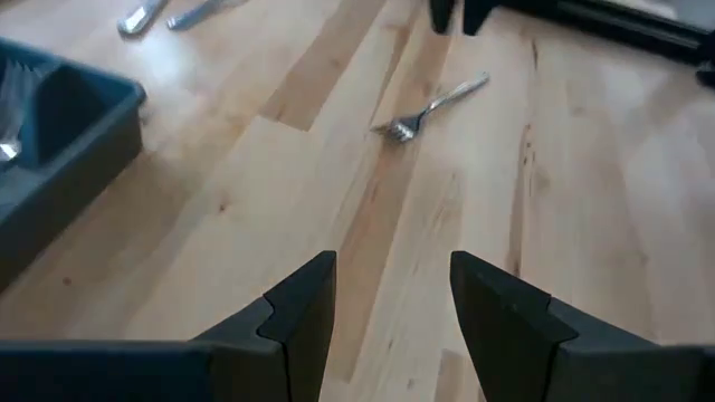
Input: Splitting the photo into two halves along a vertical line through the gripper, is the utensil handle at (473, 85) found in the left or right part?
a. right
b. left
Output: a. right
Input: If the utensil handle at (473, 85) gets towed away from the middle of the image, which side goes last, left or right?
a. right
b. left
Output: b. left
